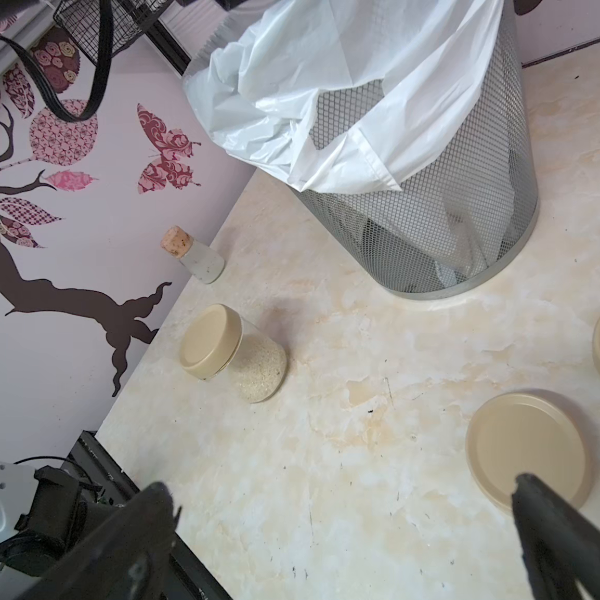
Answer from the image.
If the camera pans right, will the round beige lid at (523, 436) drift toward the middle of the frame?
Options: yes | no
yes
A list of the two items meant to run from right to left was accidentally written left to right. Which item heads that mistaken list, the jar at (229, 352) or the round beige lid?
Options: the round beige lid | the jar
the jar
Which wording, closer to or farther from, turns 'the jar is ___ the lens than the round beige lid' into a correct statement?
Options: farther from | closer to
farther from
